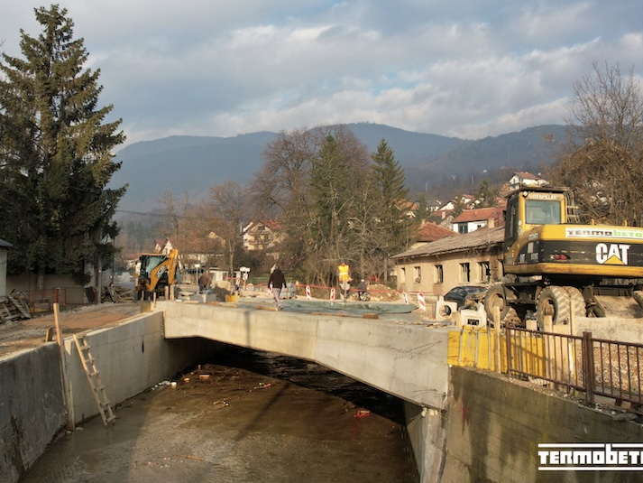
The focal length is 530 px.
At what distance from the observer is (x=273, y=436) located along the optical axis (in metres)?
14.4

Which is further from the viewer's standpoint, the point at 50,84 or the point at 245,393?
the point at 50,84

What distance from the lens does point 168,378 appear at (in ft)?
69.3

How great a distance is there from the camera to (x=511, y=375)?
858 cm

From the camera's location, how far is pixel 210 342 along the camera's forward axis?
25.9 metres

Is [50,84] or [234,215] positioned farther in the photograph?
[234,215]

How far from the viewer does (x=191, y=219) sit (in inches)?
3070

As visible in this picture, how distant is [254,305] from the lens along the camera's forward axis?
19.0 meters

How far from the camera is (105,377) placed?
53.3 ft

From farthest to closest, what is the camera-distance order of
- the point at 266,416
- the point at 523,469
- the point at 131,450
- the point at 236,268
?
the point at 236,268, the point at 266,416, the point at 131,450, the point at 523,469

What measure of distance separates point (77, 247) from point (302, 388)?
1868 cm

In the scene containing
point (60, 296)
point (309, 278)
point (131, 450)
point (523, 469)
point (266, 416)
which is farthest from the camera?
point (309, 278)

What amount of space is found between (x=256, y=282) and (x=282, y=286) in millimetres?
45553

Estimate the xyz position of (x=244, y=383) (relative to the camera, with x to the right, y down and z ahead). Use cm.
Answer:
(-301, 555, 2079)

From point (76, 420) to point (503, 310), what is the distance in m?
11.9

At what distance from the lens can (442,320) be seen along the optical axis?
12.9 meters

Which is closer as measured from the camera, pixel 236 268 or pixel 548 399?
pixel 548 399

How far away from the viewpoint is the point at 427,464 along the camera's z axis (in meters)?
10.1

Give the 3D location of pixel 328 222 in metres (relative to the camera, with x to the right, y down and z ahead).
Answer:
(0.68, -1.79, 50.35)

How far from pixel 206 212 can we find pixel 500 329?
73233 mm

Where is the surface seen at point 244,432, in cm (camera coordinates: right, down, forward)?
(-213, 531, 1473)

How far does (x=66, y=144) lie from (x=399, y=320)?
2457 cm

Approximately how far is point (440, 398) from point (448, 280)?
974 inches
